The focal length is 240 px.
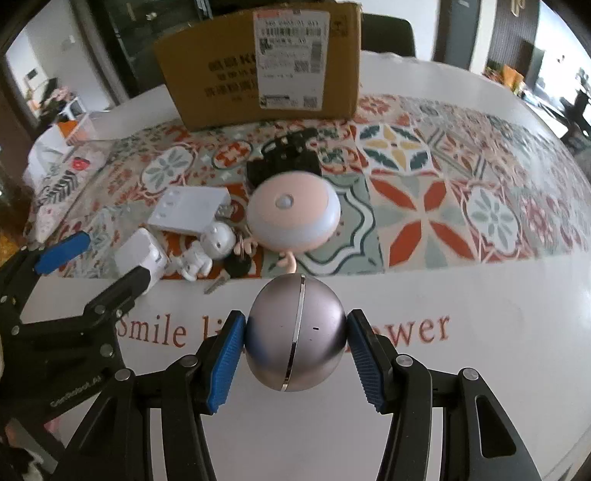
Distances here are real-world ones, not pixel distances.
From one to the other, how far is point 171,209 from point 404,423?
0.738 ft

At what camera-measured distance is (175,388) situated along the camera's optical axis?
57 millimetres

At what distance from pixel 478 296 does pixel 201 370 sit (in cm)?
19.5

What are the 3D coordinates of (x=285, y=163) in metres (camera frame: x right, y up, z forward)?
(-0.009, 0.066, 0.194)

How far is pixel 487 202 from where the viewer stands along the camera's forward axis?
0.187m

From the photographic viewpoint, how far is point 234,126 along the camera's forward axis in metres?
0.286

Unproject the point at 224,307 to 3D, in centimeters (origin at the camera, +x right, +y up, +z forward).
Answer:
(-5.2, -4.9, 16.4)

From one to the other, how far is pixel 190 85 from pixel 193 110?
0.040 metres

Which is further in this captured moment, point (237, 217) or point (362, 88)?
point (362, 88)

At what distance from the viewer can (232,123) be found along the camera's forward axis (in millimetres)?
282

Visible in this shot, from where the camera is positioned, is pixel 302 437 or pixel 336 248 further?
pixel 336 248

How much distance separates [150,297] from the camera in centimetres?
17.4

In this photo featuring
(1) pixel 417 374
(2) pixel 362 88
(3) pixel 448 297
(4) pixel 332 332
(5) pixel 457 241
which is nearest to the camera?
(1) pixel 417 374

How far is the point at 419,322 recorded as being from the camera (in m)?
0.143

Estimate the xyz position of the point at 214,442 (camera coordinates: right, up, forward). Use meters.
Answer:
(-0.057, -0.140, 0.113)

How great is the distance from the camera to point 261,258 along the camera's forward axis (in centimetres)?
18.1

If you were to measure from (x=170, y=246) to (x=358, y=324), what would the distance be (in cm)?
17.6

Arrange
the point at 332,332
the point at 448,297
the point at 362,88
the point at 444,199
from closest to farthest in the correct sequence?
the point at 332,332 → the point at 448,297 → the point at 444,199 → the point at 362,88

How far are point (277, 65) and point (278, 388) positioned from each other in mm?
286

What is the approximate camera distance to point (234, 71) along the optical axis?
213 mm

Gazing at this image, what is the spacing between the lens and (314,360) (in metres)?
0.098

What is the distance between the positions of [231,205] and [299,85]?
15.9 centimetres

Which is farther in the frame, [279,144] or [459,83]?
[459,83]
